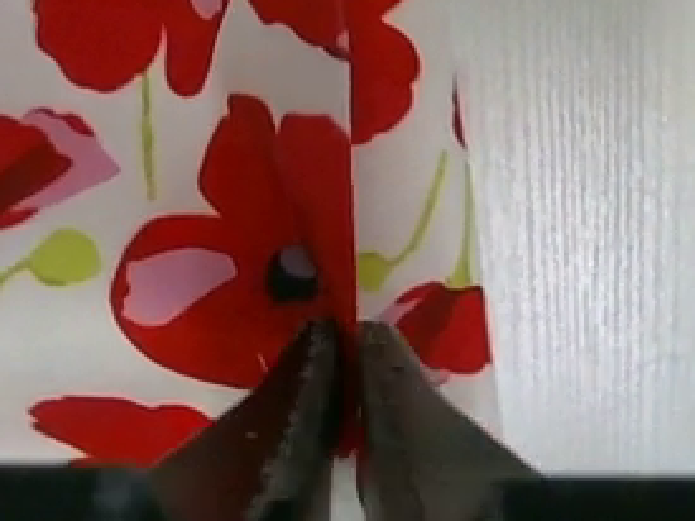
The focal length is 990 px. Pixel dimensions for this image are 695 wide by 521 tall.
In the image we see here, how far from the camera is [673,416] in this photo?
10.27 inches

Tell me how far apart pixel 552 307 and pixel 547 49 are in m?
0.07

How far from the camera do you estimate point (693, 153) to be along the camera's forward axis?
24.6 cm

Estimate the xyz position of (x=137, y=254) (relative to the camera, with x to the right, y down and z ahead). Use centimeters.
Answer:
(-5.0, -0.1, 23.5)

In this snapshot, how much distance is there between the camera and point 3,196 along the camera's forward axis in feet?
0.78

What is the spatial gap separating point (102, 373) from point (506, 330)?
0.335ft

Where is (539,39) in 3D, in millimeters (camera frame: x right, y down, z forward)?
(47, -54, 240)

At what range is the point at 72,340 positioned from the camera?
0.797ft

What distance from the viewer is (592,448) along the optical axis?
26.4 cm

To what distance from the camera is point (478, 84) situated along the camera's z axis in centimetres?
24.3

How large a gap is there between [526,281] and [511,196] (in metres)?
0.02

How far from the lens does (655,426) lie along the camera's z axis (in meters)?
0.26

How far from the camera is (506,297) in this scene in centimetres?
25.5

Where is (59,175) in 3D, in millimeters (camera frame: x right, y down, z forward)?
(-69, -20, 236)

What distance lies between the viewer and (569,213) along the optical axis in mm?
250
